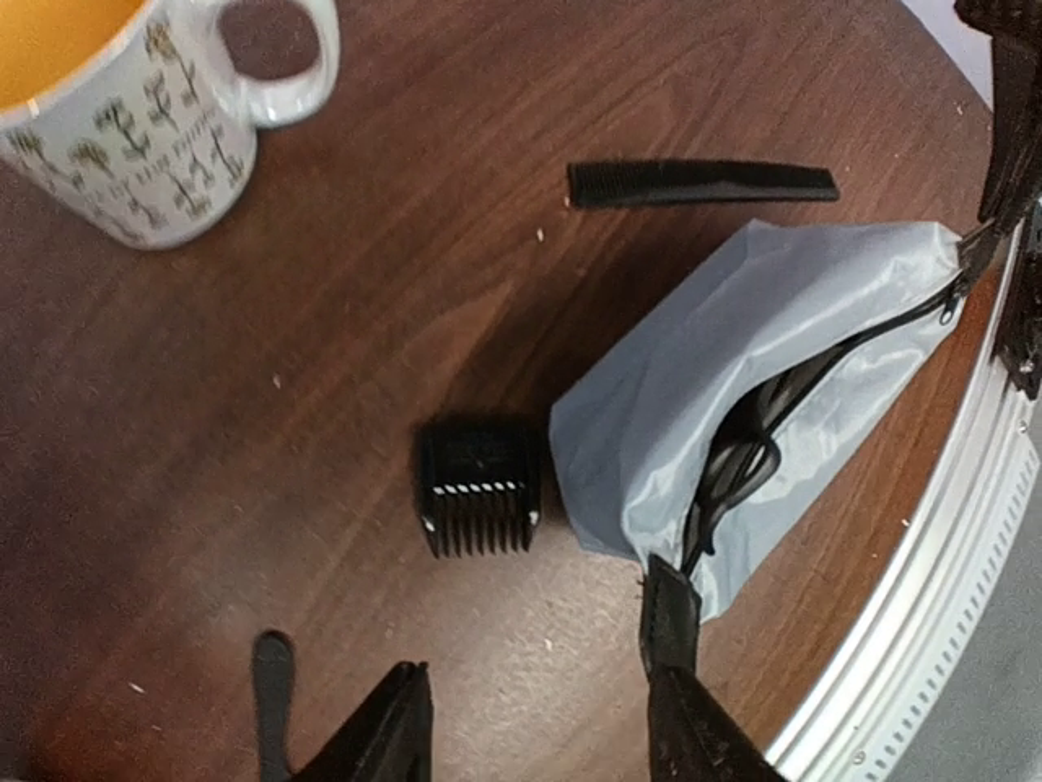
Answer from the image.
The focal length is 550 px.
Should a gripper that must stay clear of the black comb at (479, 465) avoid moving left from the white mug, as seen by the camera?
no

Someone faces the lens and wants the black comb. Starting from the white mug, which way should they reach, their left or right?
left

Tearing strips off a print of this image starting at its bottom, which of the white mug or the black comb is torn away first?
the black comb

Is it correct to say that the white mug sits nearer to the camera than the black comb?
yes

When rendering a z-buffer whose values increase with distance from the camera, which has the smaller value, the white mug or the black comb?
the white mug

